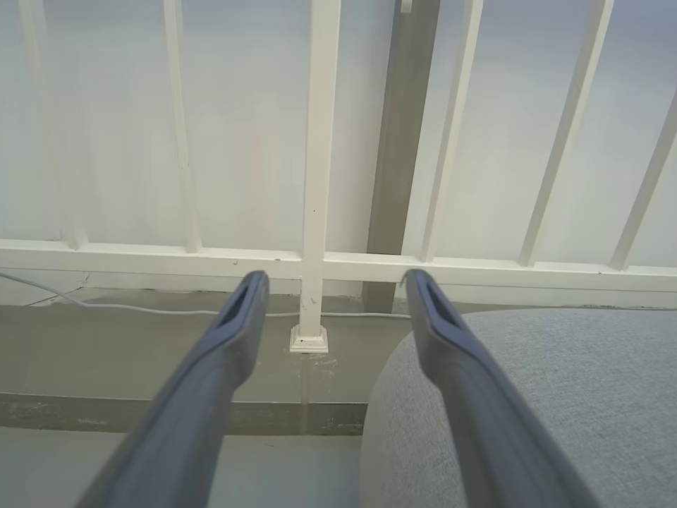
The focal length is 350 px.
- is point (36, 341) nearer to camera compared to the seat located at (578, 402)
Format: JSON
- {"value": false}
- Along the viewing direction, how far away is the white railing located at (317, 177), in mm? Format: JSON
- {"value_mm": 531}
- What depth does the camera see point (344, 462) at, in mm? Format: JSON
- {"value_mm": 526}
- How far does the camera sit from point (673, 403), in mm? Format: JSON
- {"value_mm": 217}
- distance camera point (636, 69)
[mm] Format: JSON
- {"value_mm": 735}
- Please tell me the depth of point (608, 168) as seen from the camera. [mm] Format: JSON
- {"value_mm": 824}
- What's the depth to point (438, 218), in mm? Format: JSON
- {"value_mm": 582}
